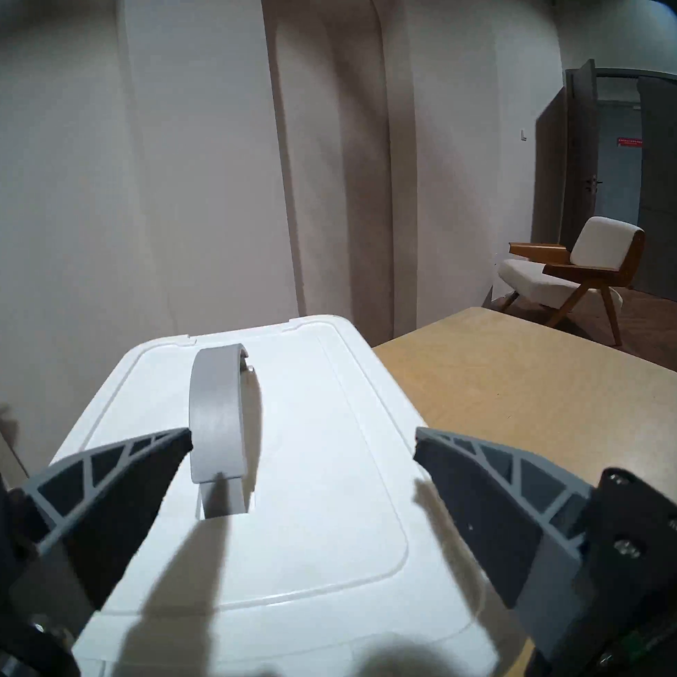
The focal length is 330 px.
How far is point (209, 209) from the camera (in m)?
1.194
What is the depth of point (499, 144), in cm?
204.6
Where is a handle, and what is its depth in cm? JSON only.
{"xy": [215, 420], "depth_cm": 15.6}
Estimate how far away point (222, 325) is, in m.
1.354
